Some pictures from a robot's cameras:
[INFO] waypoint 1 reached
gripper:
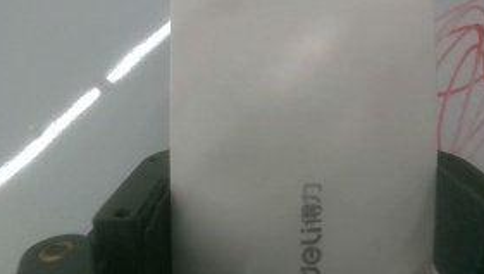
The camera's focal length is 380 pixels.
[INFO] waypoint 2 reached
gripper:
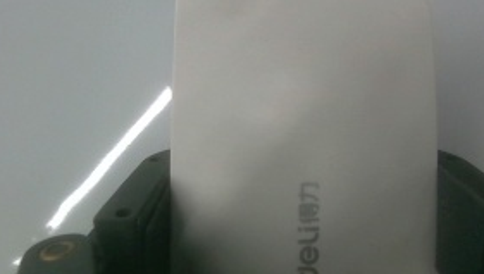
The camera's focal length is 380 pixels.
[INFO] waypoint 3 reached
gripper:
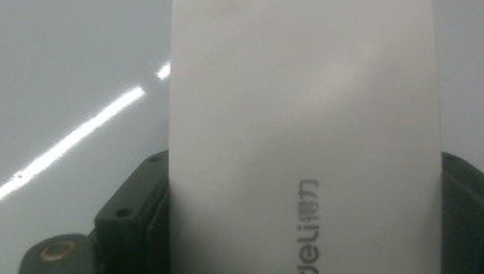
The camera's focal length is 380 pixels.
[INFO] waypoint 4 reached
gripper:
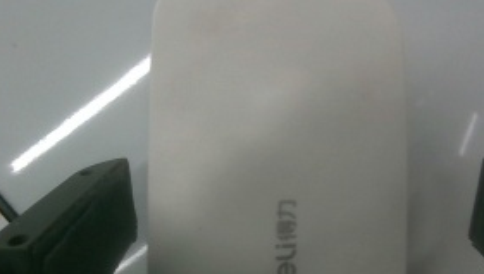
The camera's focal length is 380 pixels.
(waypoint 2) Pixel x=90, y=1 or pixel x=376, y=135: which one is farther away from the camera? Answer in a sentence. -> Comparing pixel x=90, y=1 with pixel x=376, y=135, the object at greater depth is pixel x=90, y=1.
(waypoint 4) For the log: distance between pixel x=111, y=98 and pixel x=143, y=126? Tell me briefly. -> The estimated distance from pixel x=143, y=126 to pixel x=111, y=98 is 0.012 m.
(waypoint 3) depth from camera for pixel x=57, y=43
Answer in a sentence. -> Seen from the camera, pixel x=57, y=43 lies at a depth of 0.146 m.
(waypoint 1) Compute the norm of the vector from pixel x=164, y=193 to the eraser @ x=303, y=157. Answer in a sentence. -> The direct distance between pixel x=164, y=193 and the eraser @ x=303, y=157 works out to 0.032 m.
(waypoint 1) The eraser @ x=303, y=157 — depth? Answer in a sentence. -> The eraser @ x=303, y=157 has a depth from the camera of 0.082 m.
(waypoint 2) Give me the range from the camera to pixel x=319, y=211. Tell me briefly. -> In camera coordinates, pixel x=319, y=211 has a depth of 0.082 m.
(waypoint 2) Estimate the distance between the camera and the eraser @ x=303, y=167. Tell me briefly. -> The depth of the eraser @ x=303, y=167 is 0.082 m.
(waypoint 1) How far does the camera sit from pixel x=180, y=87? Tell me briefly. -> Looking through the camera, pixel x=180, y=87 is about 0.084 m away.
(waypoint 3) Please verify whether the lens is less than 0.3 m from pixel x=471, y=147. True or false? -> True.
